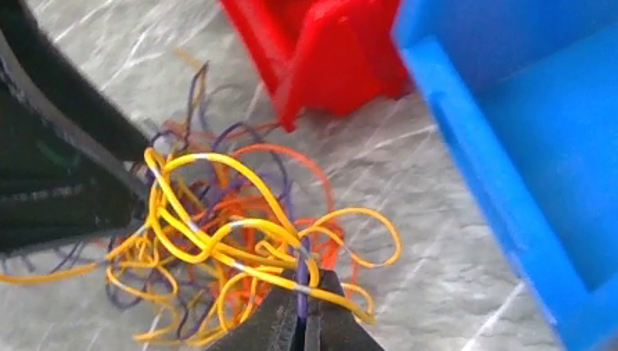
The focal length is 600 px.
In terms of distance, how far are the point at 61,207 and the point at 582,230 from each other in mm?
211

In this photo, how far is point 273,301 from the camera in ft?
0.384

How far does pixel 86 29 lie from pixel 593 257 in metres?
0.369

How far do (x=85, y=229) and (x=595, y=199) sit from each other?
0.694 feet

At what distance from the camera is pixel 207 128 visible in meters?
0.356

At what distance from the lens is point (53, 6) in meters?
0.472

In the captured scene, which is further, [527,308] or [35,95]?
[527,308]

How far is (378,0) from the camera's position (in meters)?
0.254

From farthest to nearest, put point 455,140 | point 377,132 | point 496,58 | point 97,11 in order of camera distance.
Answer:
point 97,11, point 377,132, point 496,58, point 455,140

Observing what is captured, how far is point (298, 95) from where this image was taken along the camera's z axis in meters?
0.284

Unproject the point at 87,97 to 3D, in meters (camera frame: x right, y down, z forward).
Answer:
(-0.105, -0.037, 0.293)

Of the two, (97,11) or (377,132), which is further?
(97,11)

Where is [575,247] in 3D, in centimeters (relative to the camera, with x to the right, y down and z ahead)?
(11.1, 3.0, 24.3)

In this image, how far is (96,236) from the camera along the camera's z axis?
24.8 cm

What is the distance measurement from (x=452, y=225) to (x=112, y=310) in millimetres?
185

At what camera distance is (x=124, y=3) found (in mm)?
440

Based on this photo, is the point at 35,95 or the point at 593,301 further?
the point at 35,95

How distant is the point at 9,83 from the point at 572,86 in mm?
233

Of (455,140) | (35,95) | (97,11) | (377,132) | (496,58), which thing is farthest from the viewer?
(97,11)

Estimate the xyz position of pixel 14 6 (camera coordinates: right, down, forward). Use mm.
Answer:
(-127, -73, 267)

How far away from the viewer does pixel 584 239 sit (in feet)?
0.798

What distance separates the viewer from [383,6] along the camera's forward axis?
258 millimetres
